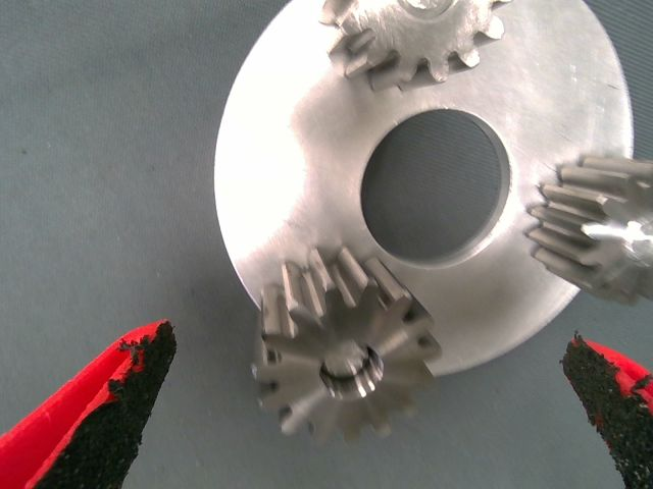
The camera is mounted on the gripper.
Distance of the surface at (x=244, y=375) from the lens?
14.7 cm
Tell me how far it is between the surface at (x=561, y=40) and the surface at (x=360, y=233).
8.6 cm
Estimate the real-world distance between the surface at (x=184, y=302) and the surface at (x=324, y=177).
6.4 cm
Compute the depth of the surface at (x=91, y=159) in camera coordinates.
11.9 cm
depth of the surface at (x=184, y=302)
13.5 cm
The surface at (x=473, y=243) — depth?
14.1 cm
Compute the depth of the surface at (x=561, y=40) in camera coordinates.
12.1 cm
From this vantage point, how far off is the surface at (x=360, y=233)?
13.0 cm
